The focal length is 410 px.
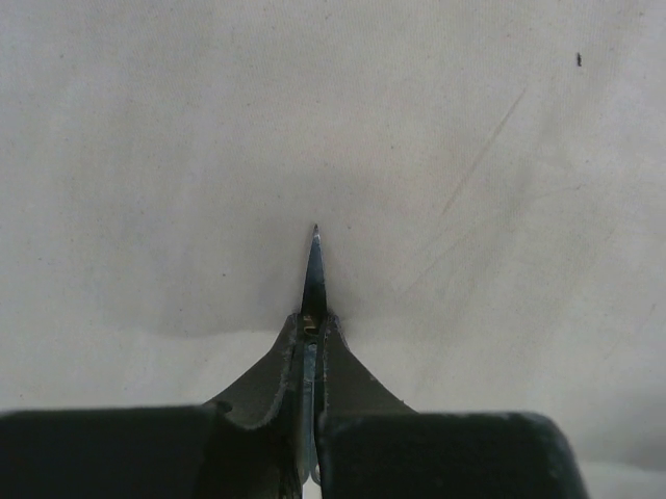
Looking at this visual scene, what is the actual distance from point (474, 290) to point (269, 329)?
76 millimetres

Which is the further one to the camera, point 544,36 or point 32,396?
point 32,396

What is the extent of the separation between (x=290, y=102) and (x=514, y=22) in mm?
64

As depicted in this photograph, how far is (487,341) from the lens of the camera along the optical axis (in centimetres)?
15.7

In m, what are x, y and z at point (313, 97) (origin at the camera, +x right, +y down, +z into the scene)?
(-0.007, -0.044, 0.115)

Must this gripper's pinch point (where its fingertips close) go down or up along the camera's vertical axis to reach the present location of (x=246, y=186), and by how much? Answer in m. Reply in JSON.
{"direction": "up", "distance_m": 0.045}

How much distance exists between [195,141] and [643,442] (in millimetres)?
230

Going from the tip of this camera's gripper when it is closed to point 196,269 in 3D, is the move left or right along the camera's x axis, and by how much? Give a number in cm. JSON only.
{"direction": "left", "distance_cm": 4.1}

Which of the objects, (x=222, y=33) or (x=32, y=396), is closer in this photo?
(x=222, y=33)

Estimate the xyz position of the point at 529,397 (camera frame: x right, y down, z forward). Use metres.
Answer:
(0.081, 0.062, 0.172)

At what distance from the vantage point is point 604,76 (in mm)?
114

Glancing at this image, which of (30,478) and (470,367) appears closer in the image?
(30,478)

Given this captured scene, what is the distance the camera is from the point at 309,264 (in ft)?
0.455

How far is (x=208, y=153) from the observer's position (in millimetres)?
121

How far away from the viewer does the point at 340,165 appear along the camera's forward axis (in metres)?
0.124

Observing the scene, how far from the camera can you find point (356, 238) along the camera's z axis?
0.445 ft

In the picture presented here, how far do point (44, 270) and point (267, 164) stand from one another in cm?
8.7

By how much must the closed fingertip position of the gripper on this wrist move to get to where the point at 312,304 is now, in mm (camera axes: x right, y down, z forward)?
(-2, -6, -3)

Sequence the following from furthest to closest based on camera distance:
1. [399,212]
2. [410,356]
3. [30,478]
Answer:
[410,356] > [399,212] > [30,478]

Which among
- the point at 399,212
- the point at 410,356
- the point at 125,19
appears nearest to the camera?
the point at 125,19

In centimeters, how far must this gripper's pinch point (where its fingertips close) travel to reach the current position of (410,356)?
4.1

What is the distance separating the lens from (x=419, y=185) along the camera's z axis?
12.8 cm

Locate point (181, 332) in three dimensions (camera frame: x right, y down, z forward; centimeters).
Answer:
(-5.9, 3.0, 15.1)

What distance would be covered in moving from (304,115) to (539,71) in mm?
67

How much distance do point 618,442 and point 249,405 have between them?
19.5 cm

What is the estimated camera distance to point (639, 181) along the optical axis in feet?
0.420

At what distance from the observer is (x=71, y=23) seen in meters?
0.105
